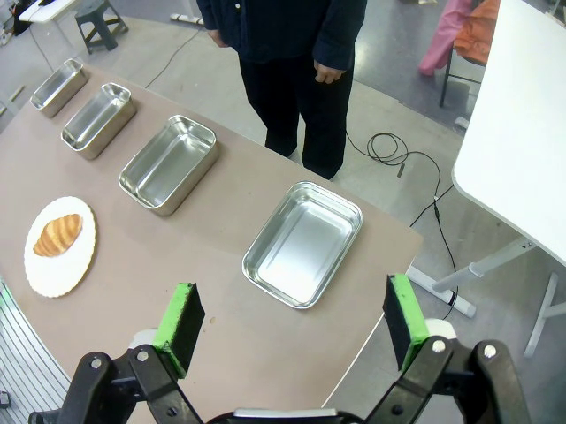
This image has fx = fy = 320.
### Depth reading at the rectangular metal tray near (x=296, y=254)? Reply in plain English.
The camera is 523 millimetres from the rectangular metal tray near (x=296, y=254).

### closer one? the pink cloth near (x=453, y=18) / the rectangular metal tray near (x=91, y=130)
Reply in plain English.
The rectangular metal tray is nearer.

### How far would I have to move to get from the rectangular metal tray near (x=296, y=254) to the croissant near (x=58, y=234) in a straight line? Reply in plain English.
My estimate is 472 millimetres.

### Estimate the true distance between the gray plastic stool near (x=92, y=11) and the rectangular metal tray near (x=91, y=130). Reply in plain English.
It comes to 2045 millimetres.

